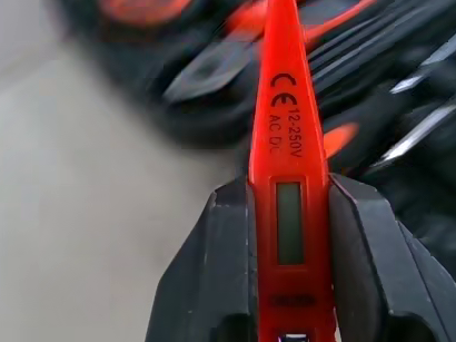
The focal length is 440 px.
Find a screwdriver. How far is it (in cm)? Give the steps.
Location: (288, 175)
Edges: (249, 173), (327, 170)
Size in the image = √((327 − 249)² + (173 − 170)²) = 78 px
True size ≈ 1.6 cm
Distance from the camera = focal length × true size ÷ size in the image = 440 × 1.6 ÷ 78 = 9.0 cm
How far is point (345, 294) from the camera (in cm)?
7.6
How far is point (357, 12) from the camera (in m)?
0.227
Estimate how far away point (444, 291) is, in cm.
6.3
